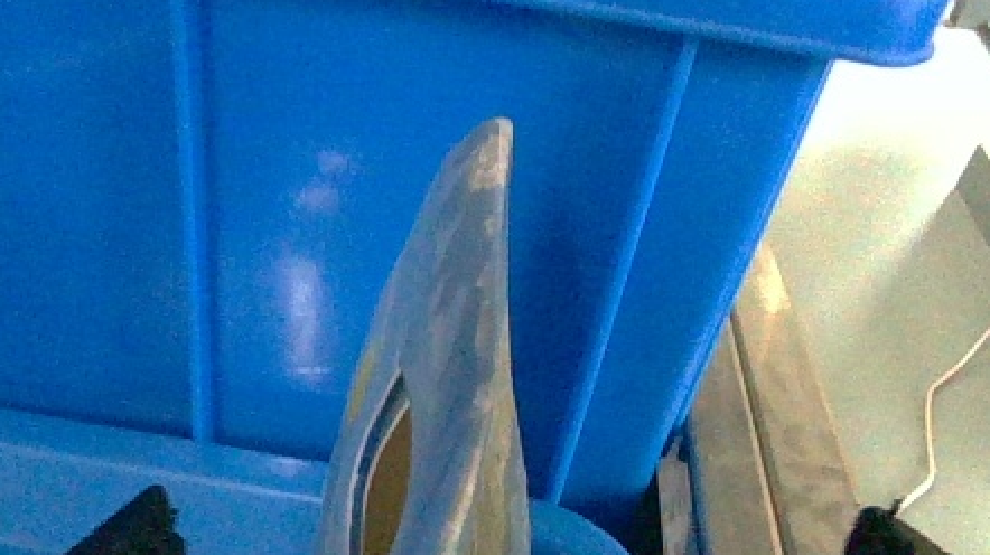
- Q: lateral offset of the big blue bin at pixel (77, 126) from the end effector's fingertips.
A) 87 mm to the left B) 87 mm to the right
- A
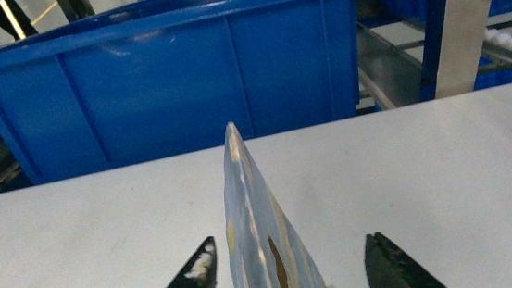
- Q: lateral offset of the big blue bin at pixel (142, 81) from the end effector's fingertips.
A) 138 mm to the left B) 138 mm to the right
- A
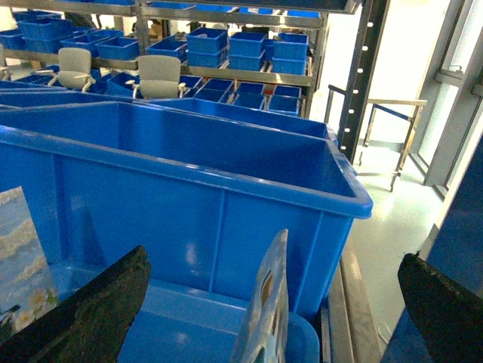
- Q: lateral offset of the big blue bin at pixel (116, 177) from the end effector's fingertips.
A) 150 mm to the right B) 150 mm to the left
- B
